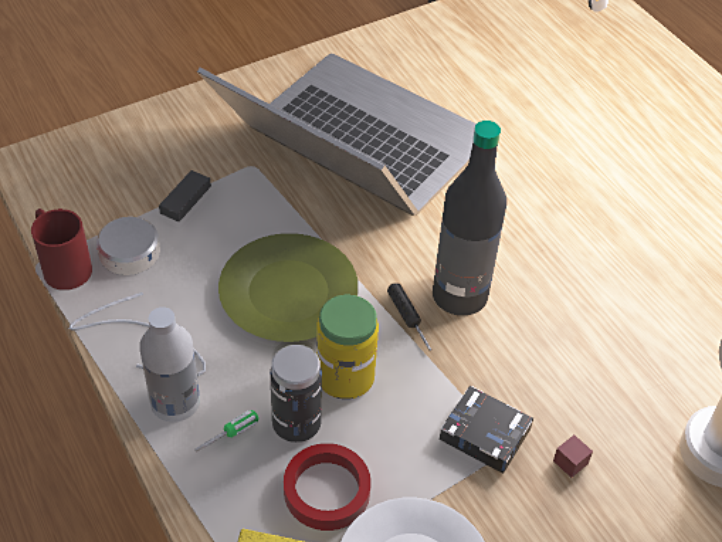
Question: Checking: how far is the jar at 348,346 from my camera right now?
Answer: 132 centimeters.

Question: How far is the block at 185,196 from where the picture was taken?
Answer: 159 centimeters.

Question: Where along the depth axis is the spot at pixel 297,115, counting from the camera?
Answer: 172 centimeters.

